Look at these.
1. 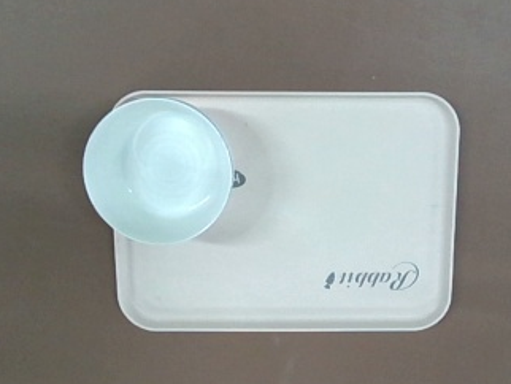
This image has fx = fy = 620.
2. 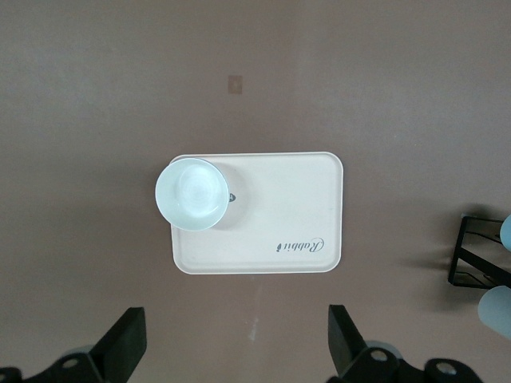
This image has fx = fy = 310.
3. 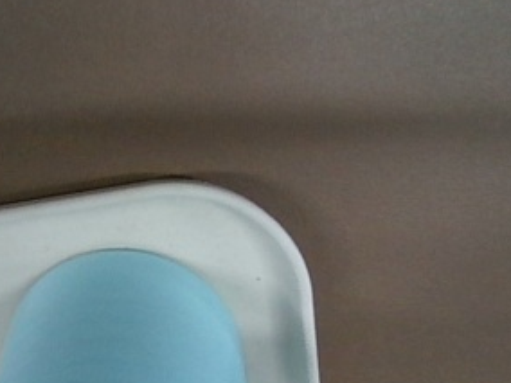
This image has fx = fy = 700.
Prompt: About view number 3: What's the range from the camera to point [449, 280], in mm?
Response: About 192 mm.

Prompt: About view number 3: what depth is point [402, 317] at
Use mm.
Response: It's about 194 mm away.

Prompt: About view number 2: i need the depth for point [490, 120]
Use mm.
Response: 523 mm.

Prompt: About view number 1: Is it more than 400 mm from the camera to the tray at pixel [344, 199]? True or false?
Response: true

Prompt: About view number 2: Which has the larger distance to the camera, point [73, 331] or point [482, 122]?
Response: The more distant is point [73, 331].

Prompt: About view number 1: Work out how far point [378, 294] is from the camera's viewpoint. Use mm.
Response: 567 mm from the camera.

